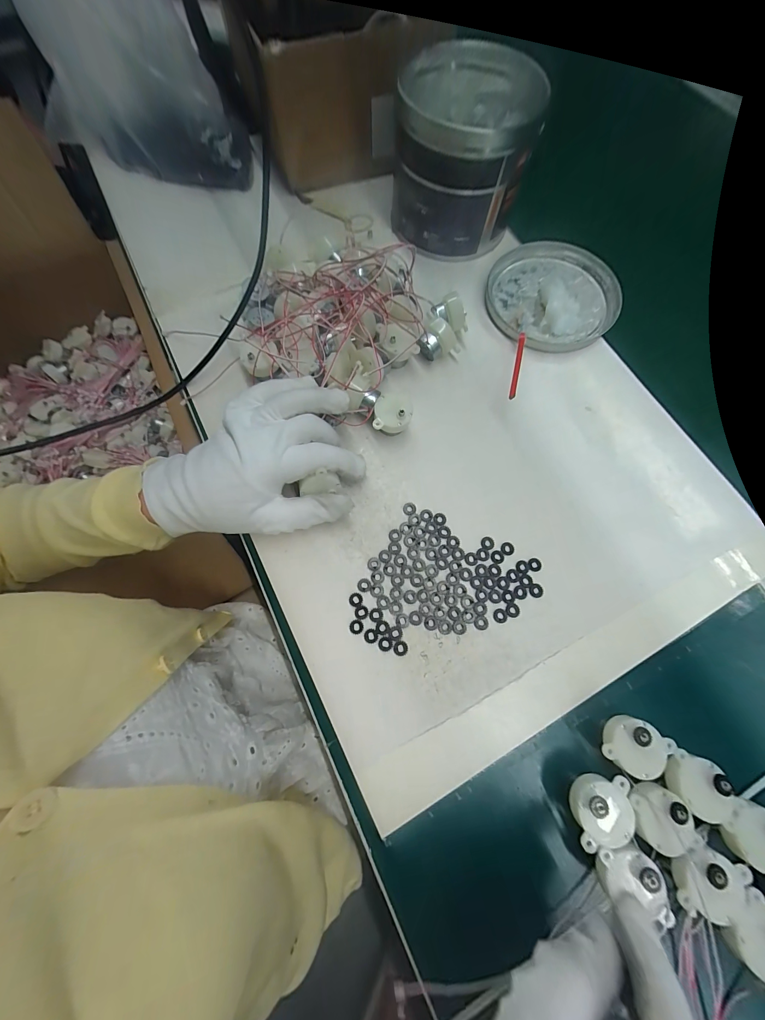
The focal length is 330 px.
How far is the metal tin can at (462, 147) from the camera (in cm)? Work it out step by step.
Opposite edges: (467, 38), (467, 258)
Physical size ≈ 22.2 cm
Size in the image = 258 - 38 = 220 px
Distance from the camera = focal length × physical size / size in the image = 330 × 22.2 / 220 = 33.3 cm
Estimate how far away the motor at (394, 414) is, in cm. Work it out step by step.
Opposite edges: (392, 392), (392, 436)
Physical size ≈ 3.7 cm
Size in the image = 436 - 392 = 44 px
Distance from the camera = focal length × physical size / size in the image = 330 × 3.7 / 44 = 27.8 cm
